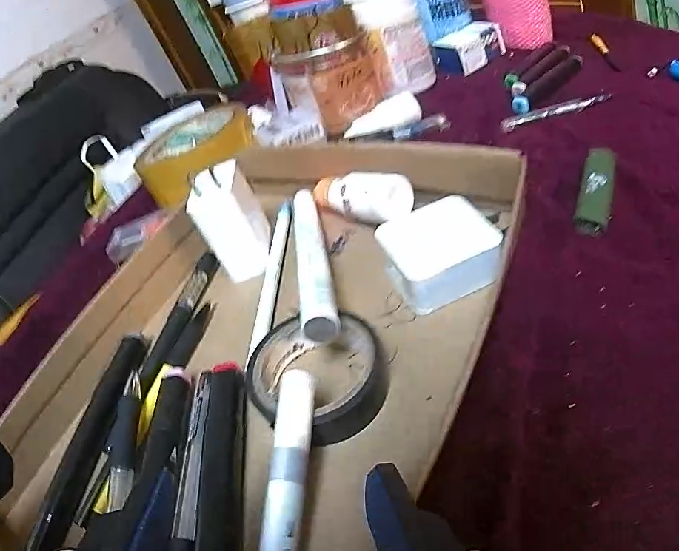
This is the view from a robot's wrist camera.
| the silver marker at (284, 532) observed depth | 13.0 centimeters |
| d(the surface at (32, 381), the surface at (538, 399)) | 25.4 centimeters |
| the surface at (54, 476) distance from lens | 17.7 centimeters |
| pixel of the green lighter | (596, 191) |
